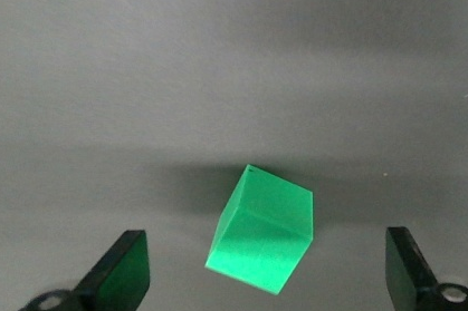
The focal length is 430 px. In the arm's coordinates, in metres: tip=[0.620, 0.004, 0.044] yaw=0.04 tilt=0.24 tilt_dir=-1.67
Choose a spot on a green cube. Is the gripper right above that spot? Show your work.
Green cube: at (264, 231)
Where the gripper would land: (271, 242)
Offset right in the image ≈ -0.003 m
Offset up in the image ≈ 0.005 m
Image right, in the arm's axes = (cos(yaw), sin(yaw)) = (cos(0.04), sin(0.04)) = (0.999, 0.040)
Image up, in the arm's axes = (-sin(yaw), cos(yaw)) = (-0.040, 0.999)
Move = offset right × image right + offset up × image up = -0.003 × (0.999, 0.040) + 0.005 × (-0.040, 0.999) = (-0.003, 0.005) m
Target = tip + move = (0.620, 0.004) + (-0.003, 0.005) = (0.617, 0.009) m
Distance to move = √((-0.003)² + 0.005²) = 0.006 m
Lined up (within 0.02 m)? 0.006 < 0.02, so yes
